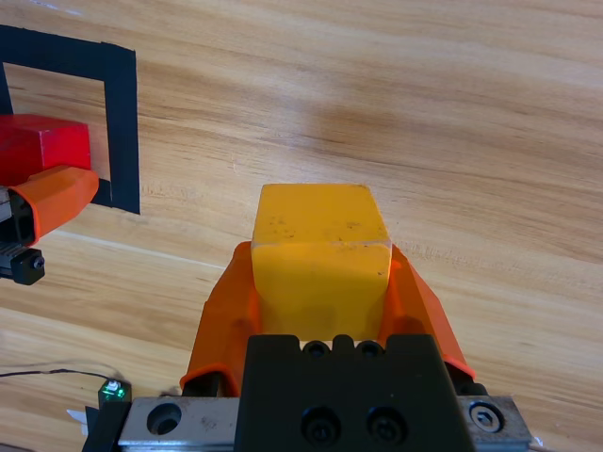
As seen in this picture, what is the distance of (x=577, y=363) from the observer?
0.262m

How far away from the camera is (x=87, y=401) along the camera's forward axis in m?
0.357

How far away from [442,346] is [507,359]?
0.220 m

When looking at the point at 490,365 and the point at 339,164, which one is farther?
the point at 490,365

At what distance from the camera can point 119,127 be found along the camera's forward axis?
0.224 meters

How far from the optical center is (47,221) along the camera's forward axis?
0.184 m

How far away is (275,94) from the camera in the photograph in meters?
0.203

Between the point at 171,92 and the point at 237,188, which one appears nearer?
the point at 171,92

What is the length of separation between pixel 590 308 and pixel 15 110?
0.389 m

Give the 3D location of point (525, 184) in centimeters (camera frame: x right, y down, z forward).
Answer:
(12.7, -2.8, 20.8)

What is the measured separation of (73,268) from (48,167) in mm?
109

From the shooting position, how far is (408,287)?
0.371 feet

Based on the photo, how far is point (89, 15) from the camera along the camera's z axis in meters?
0.197

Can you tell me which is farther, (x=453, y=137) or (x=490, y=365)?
(x=490, y=365)

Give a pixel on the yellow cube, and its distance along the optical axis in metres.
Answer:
(320, 259), 0.112 metres

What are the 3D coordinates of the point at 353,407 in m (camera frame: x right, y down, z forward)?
(0.010, 0.032, 0.067)

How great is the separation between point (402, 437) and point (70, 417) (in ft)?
1.406

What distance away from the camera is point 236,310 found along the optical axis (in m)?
0.106
